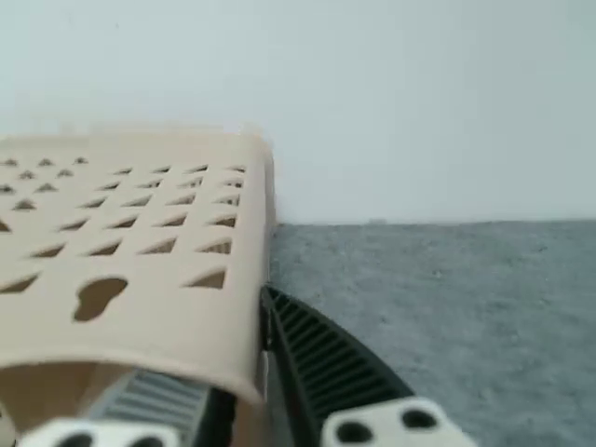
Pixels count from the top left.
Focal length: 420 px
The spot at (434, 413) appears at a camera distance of 75 millimetres.
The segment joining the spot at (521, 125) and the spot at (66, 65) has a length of 301 millimetres.
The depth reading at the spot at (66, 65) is 248 millimetres.
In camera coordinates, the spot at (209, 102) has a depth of 266 millimetres.
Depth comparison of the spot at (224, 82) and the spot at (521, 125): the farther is the spot at (521, 125).
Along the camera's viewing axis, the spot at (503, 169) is 313 millimetres out.
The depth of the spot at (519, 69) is 284 millimetres.
